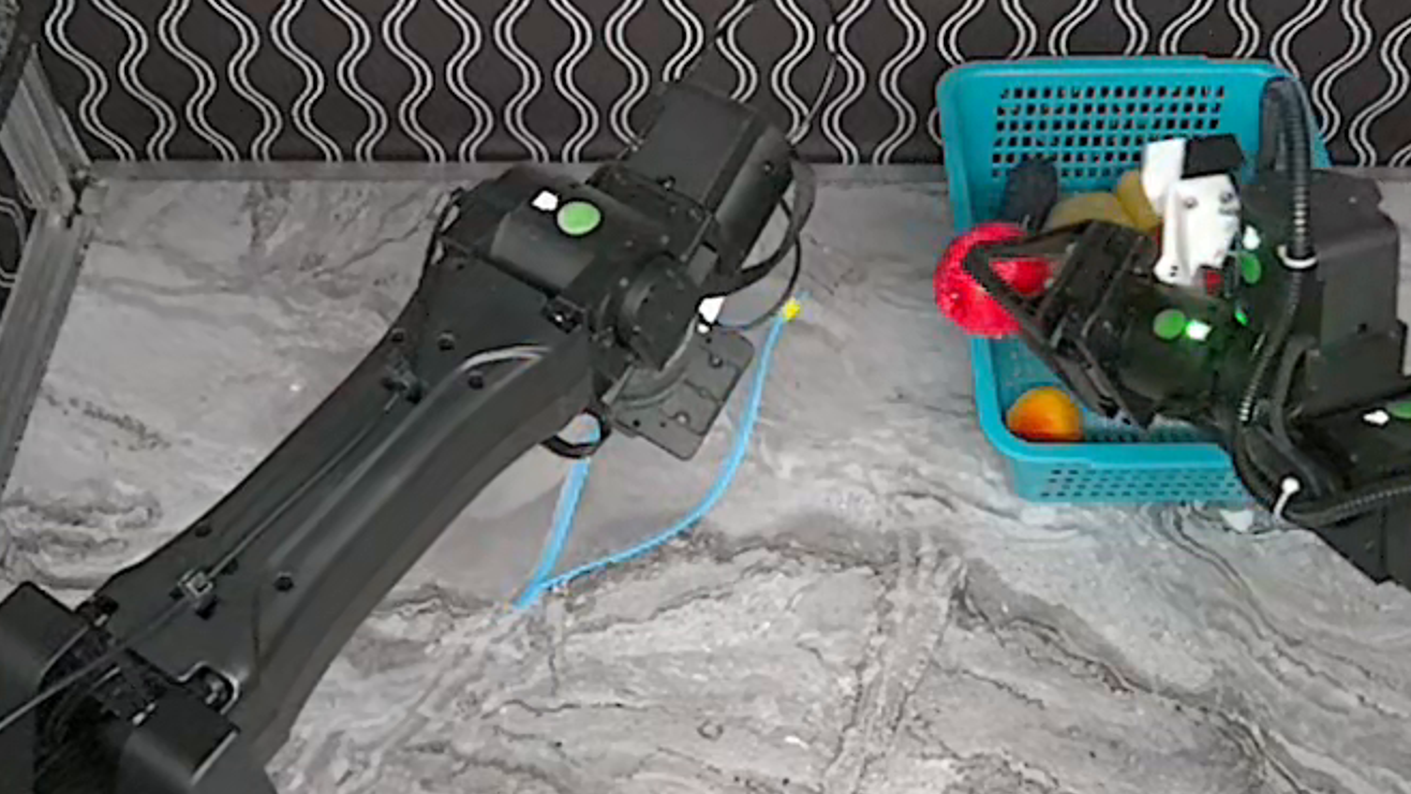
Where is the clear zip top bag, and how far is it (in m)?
(633, 494), 1.061 m
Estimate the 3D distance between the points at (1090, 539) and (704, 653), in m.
0.26
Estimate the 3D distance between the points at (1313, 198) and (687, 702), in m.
0.48
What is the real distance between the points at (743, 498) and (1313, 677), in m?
0.37
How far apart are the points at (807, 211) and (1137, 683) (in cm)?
44.5
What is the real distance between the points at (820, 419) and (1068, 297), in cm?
34.0
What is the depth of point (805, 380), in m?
1.11
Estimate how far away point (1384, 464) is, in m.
0.64
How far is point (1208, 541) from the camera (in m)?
1.03
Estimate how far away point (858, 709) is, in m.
0.96
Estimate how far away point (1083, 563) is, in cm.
101.9
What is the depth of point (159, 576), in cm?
48.9
